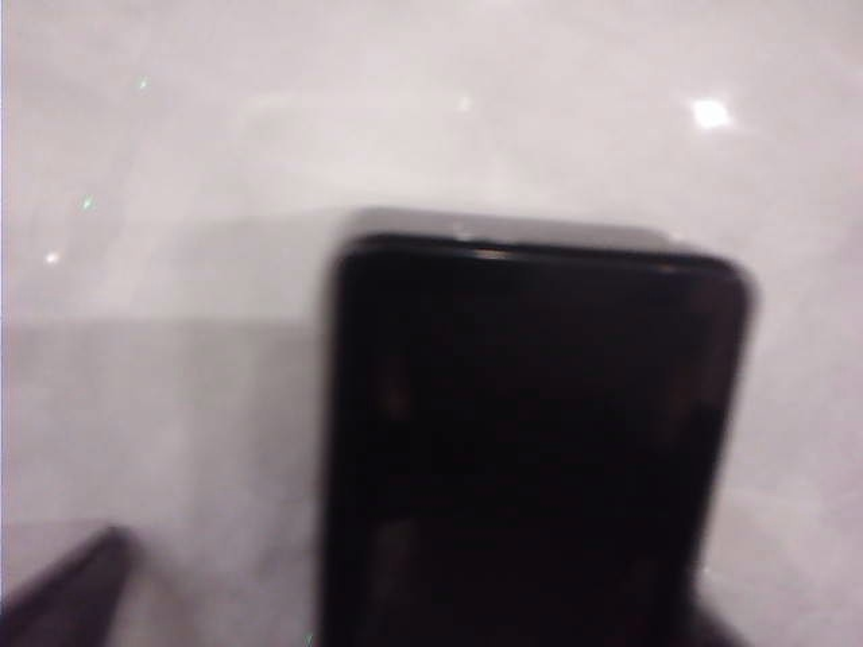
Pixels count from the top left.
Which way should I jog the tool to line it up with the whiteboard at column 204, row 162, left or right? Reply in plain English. Measured against the claw, the whiteboard at column 204, row 162 lies left.
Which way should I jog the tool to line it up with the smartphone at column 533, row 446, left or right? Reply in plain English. Measured against the claw, the smartphone at column 533, row 446 lies right.
